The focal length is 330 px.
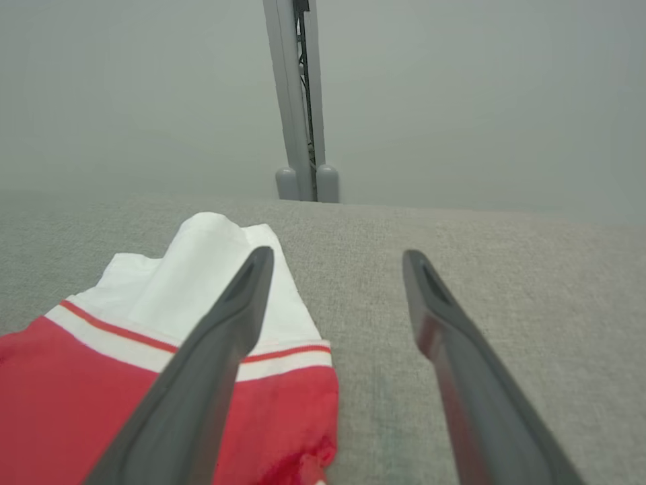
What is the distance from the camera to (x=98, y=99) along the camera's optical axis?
543mm

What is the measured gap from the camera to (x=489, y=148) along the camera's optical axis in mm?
480

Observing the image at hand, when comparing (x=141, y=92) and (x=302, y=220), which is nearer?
(x=302, y=220)

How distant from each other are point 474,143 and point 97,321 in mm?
500

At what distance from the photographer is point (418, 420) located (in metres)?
0.141

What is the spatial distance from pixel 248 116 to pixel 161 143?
173mm

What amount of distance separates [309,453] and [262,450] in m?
0.019

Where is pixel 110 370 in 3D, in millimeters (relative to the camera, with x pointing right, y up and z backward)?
(-102, -61, -161)

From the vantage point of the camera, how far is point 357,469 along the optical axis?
12.8 cm

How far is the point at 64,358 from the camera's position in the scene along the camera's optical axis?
166mm

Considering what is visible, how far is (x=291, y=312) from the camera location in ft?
0.614

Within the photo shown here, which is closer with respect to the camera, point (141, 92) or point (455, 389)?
point (455, 389)

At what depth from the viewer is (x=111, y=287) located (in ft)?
0.669

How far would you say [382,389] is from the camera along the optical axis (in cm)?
15.2

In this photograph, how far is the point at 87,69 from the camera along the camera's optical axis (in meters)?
0.512

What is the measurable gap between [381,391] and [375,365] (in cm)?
1.3

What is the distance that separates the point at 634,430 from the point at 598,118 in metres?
0.451

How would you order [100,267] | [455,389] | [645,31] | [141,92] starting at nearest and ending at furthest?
[455,389]
[100,267]
[645,31]
[141,92]

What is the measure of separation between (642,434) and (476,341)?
13.8cm

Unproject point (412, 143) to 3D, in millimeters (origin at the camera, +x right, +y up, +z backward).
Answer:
(139, 155, -504)

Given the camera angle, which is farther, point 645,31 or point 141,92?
point 141,92

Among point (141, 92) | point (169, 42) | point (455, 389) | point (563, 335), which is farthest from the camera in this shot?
point (141, 92)

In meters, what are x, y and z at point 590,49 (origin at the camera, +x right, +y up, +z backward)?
(0.330, 0.239, -0.371)
